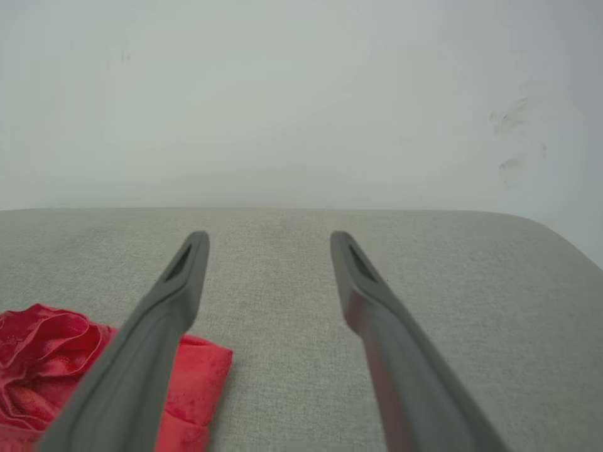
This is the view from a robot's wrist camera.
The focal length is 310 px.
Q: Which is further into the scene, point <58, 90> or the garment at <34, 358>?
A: point <58, 90>
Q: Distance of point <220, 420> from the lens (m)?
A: 0.225 metres
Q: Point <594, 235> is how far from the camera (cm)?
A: 69.2 centimetres
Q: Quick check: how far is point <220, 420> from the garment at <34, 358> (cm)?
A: 14.1 centimetres
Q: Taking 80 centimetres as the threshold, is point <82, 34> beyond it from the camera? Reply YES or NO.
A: NO
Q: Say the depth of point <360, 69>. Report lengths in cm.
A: 56.0 centimetres
